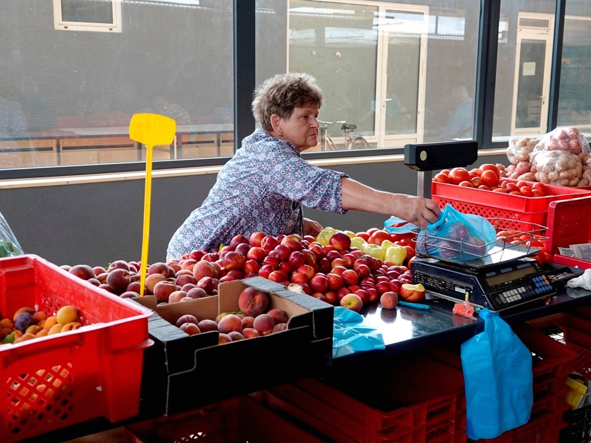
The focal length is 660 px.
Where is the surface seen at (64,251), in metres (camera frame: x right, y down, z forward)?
(-1.42, 0.19, 4.07)

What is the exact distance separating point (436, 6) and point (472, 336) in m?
4.68

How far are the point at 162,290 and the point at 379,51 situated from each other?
446 cm

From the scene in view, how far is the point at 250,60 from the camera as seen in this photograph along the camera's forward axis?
185 inches

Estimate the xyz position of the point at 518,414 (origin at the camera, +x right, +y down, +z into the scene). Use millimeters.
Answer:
(644, 556, 1922)

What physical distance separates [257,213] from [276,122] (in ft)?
1.24

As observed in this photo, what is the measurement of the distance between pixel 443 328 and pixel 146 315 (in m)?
0.92

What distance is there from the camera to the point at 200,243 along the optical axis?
2.60m

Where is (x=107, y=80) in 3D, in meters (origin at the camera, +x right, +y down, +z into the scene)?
(-1.24, -0.93, 4.37)

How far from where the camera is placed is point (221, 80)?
4809 millimetres

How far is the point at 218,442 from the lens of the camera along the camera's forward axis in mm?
2010

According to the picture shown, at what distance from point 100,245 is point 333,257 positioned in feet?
8.31

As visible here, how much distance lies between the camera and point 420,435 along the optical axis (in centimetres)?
181

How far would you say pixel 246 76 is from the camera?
4.71 m

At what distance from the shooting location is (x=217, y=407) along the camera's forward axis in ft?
6.54

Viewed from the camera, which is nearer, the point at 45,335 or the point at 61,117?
the point at 45,335

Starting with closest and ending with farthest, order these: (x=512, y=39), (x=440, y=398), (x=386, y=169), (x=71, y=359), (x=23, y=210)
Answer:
(x=71, y=359) < (x=440, y=398) < (x=23, y=210) < (x=386, y=169) < (x=512, y=39)

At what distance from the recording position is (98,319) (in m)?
1.26

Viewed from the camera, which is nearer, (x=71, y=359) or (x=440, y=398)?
(x=71, y=359)

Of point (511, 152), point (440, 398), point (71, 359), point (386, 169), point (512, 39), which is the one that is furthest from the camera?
point (512, 39)

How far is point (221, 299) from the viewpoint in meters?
1.57

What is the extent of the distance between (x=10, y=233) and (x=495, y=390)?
6.13ft

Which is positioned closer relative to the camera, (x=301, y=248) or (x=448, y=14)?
(x=301, y=248)
